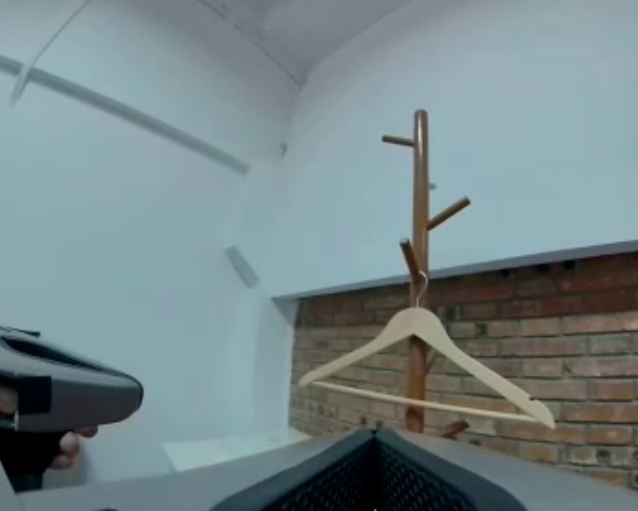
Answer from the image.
Question: Roughly how much farther back than the point at [205, 174] is the point at [308, 124]? Tell me briefly.
Answer: 29.3 cm, approximately.

Question: If I'm looking through this camera, how far away is the point at [362, 277]? Answer in a sentence.
Answer: The depth is 95.8 cm.

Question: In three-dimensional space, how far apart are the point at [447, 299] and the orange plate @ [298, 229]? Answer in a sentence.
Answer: This image doesn't seem to have an orange plate in it.

Question: Find a rack. Give the pixel, then the depth in centimeters.
Answer: [421, 196], 51.1 cm

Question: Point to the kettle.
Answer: I can't tell, because I don't see any kettle.

